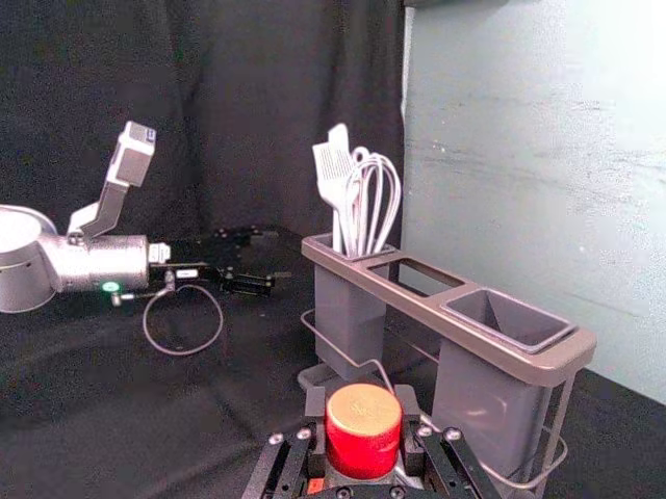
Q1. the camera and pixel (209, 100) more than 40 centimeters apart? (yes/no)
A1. yes

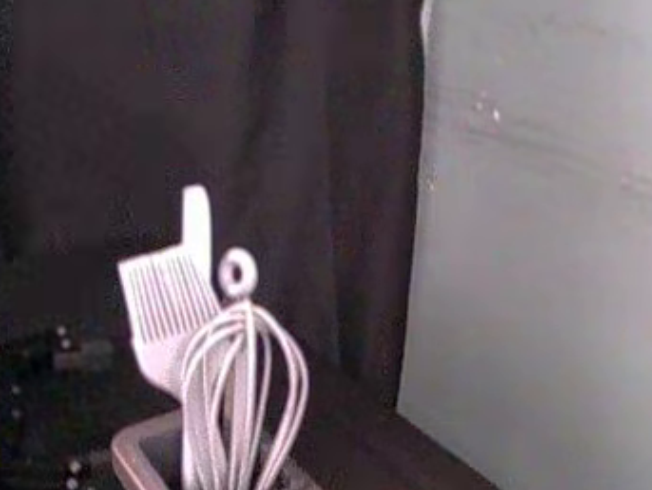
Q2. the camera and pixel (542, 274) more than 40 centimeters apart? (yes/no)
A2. yes

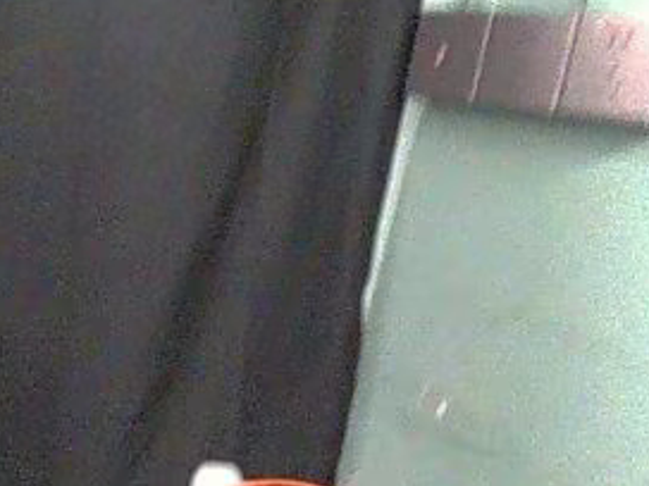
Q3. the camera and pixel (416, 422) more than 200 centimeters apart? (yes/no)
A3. no

